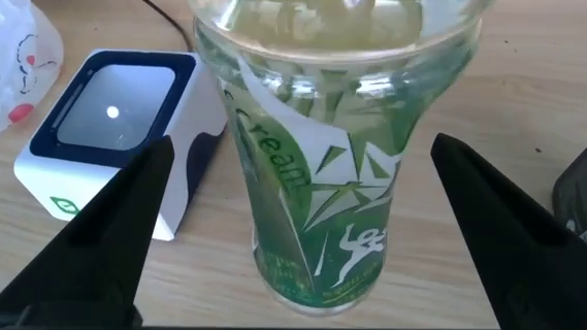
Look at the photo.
Prompt: Looking at this photo, what's the depth of point <460, 270> in cm?
Response: 17.8

Prompt: Camera-to-point <213, 208> range in cm?
Response: 21.7

Prompt: Is point <427, 201> nearer to the point the photo was taken from than point <416, 302>?
Response: No.

